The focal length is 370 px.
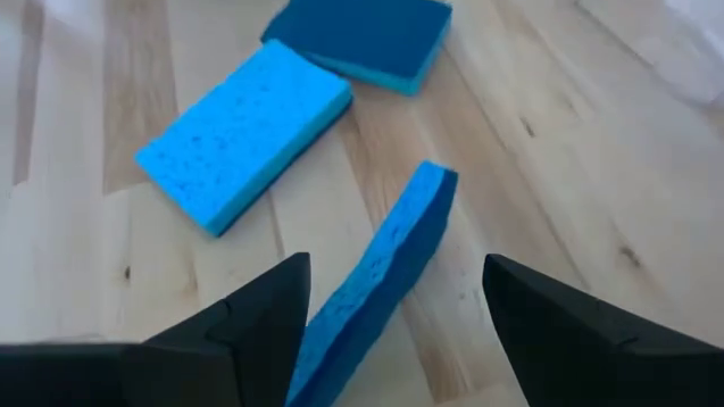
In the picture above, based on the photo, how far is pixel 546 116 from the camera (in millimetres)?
204

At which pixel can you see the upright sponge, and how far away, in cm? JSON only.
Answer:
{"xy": [323, 351], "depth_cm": 10.8}

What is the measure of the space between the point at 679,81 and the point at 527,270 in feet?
0.664

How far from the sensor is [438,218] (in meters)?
0.138

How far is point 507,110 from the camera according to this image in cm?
20.8

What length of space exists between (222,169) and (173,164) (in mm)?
28

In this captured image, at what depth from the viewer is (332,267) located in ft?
0.574

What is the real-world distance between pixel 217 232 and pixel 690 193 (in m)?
0.233

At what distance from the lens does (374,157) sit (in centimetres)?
20.2

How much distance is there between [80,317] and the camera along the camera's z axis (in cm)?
17.6

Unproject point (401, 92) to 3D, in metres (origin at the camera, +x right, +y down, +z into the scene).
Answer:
(0.023, -0.065, 0.216)

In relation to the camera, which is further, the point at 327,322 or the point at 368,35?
the point at 368,35

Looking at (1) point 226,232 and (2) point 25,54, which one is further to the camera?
(2) point 25,54

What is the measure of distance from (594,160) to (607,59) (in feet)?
0.247

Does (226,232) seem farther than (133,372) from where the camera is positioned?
Yes

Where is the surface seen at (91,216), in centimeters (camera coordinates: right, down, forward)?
(-14.7, 0.7, 19.8)

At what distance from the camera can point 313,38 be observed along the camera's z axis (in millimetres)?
231

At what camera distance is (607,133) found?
197 mm
